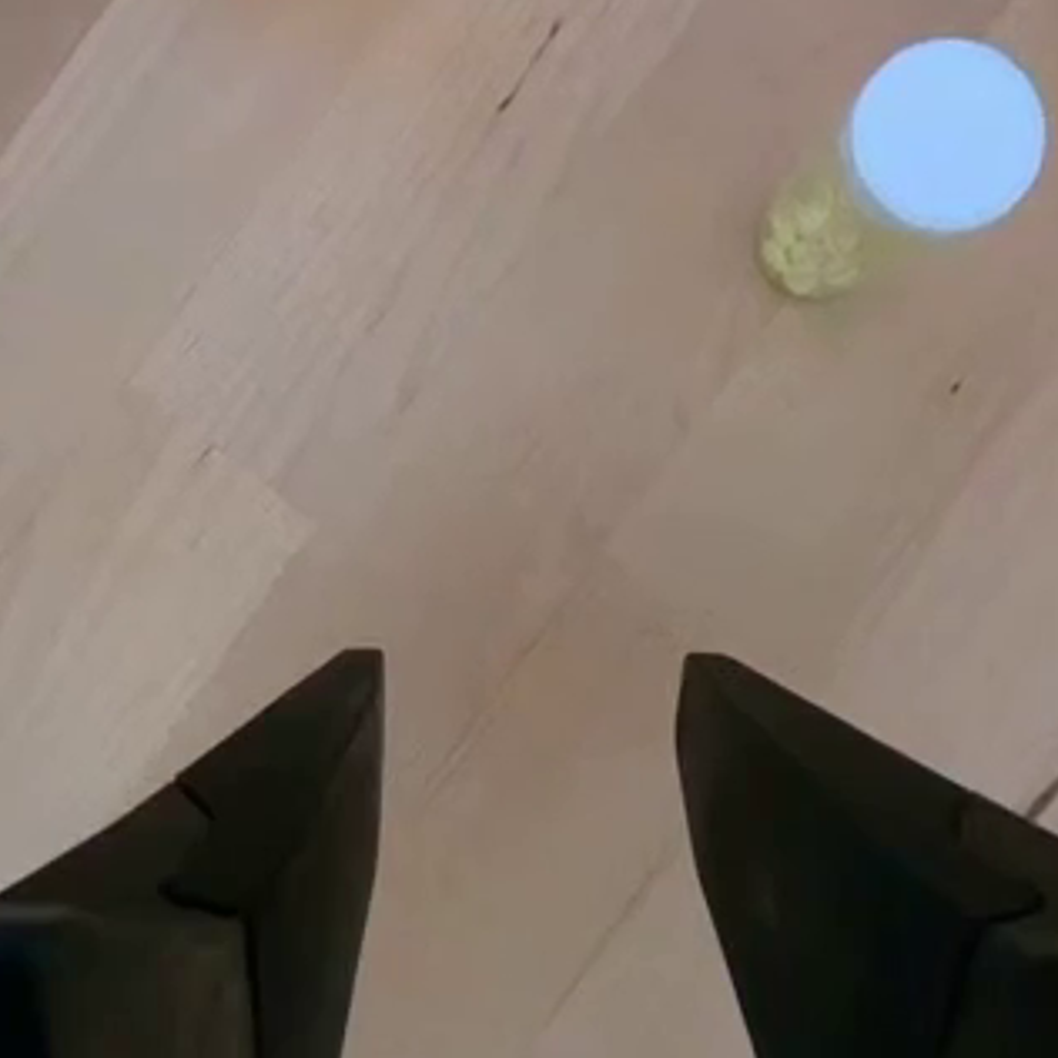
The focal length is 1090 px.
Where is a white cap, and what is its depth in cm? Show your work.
Pixel: (949, 128)
Opposite edges: (878, 205), (1017, 65)
Size in the image = √((1017 - 878)² + (205 - 65)²) = 197 px
Physical size ≈ 2.6 cm
Distance from the camera = focal length · physical size / size in the image = 1090 · 2.6 / 197 = 14.4 cm
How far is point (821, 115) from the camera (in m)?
0.208
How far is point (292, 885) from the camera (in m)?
0.069
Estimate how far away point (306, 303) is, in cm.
21.2
